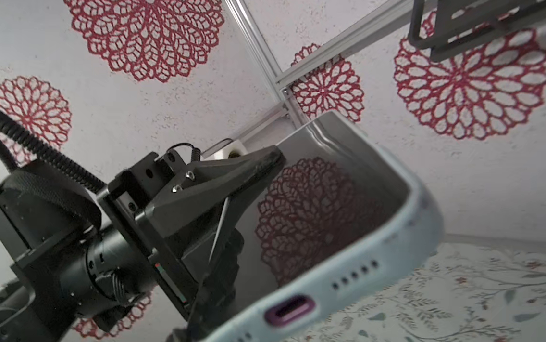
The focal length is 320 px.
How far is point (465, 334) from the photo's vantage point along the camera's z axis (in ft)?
1.676

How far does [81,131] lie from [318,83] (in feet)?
1.796

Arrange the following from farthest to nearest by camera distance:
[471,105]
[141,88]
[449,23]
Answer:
[141,88]
[471,105]
[449,23]

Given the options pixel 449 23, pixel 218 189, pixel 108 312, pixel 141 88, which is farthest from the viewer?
pixel 141 88

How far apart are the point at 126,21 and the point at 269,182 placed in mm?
706

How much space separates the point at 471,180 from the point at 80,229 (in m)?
0.653

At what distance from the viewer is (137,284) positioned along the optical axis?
8.19 inches

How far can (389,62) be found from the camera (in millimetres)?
645

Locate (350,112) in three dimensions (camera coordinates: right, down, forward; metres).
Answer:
(0.165, -0.123, 0.776)

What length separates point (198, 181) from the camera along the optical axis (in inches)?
8.47

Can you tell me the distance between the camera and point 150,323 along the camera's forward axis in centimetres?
67.8

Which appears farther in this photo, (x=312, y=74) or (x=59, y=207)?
(x=312, y=74)

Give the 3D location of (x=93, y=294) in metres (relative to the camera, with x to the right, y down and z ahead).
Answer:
(-0.131, 0.084, 0.214)

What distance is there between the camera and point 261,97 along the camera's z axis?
85.7 centimetres

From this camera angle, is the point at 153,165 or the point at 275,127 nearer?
the point at 153,165

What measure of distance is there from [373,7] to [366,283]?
0.620 meters

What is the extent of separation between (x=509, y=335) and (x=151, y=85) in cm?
73.8

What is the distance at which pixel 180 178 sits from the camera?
0.207m

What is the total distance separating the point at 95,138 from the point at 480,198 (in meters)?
0.758

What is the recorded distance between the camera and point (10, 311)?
0.210 meters

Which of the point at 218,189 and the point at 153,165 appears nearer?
the point at 218,189

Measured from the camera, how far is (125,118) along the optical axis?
680mm

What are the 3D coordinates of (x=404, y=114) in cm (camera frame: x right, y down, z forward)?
(24.3, -10.2, 68.0)
